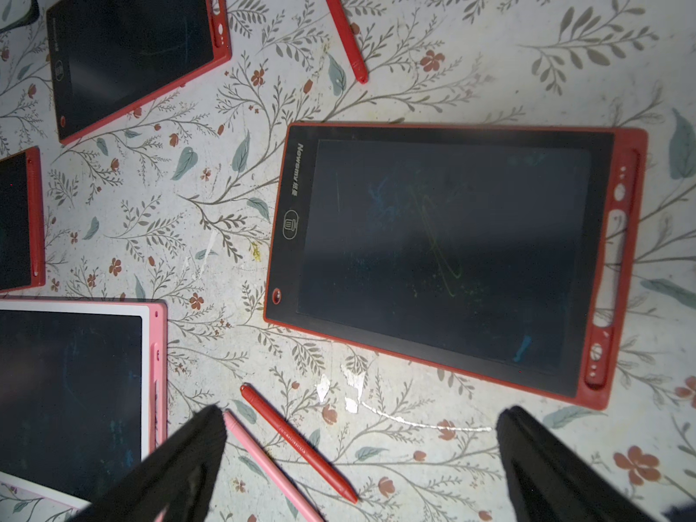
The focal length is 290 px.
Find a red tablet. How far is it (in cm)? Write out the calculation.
Position in the image: (438, 259)
Edges: (276, 218), (630, 271)
Span in pixels = √((630 − 276)² + (271 − 218)²) = 358 px
Actual span ≈ 22.4 cm
Distance from the camera = focal length × actual span ÷ span in pixels = 290 × 22.4 ÷ 358 = 18.1 cm
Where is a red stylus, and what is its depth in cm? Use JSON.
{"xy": [345, 40], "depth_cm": 21.1}
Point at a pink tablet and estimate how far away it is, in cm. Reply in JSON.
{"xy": [72, 357], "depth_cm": 28.9}
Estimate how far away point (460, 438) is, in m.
0.183
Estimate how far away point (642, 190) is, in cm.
15.6
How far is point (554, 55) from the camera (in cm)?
17.3
